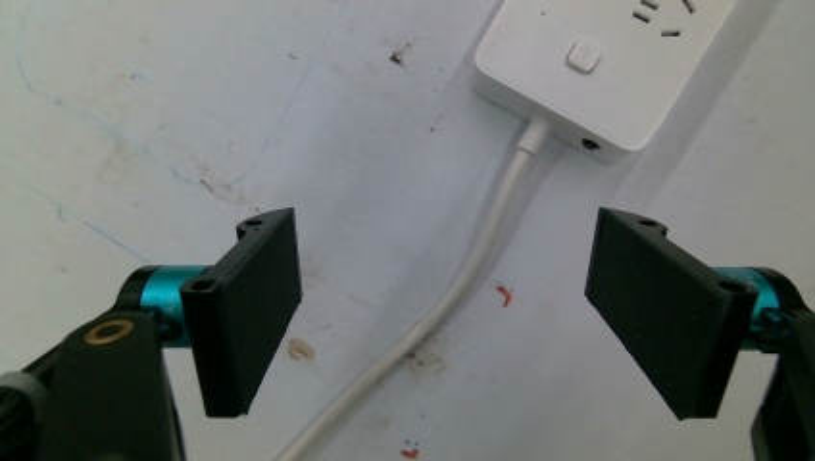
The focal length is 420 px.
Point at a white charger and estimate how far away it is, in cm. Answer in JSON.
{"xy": [587, 62], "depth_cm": 18.0}
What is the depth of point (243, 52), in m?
0.234
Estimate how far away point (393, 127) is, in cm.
22.2
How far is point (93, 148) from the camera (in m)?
0.245
